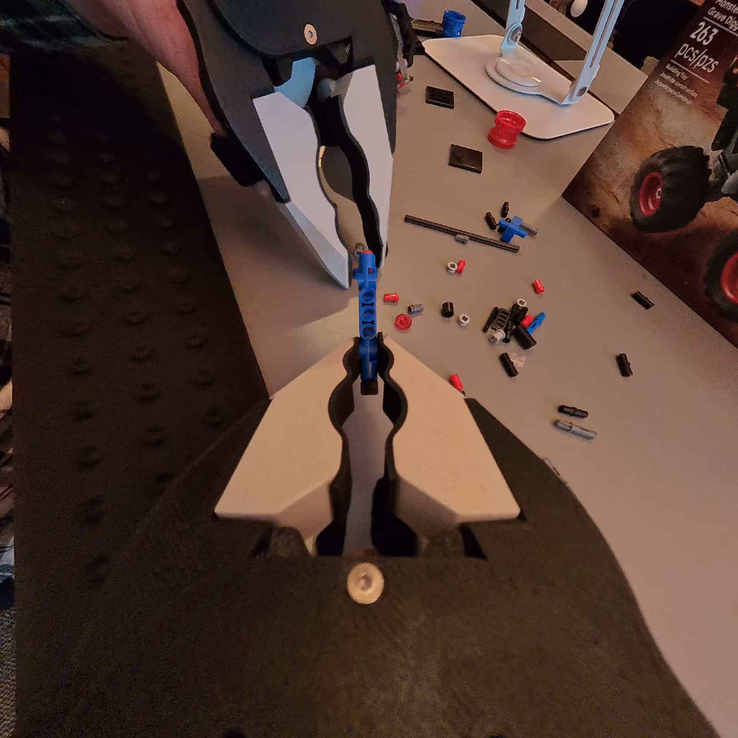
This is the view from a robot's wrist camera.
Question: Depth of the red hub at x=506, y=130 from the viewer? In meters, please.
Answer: Close to 0.305 meters.

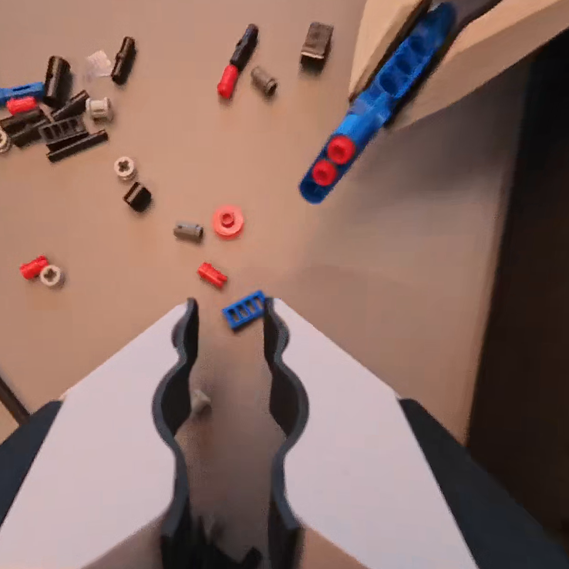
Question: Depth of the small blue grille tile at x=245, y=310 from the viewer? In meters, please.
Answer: Close to 0.165 meters.

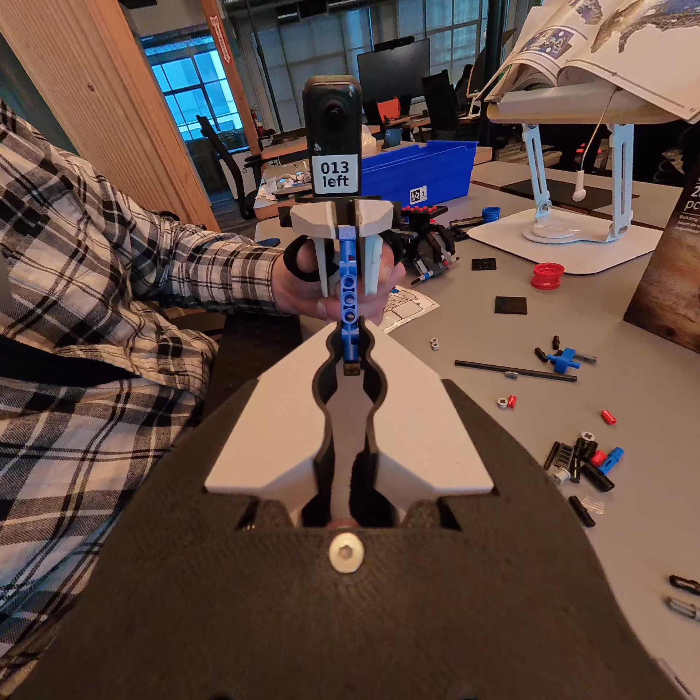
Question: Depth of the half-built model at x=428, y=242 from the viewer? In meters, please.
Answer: Close to 0.386 meters.

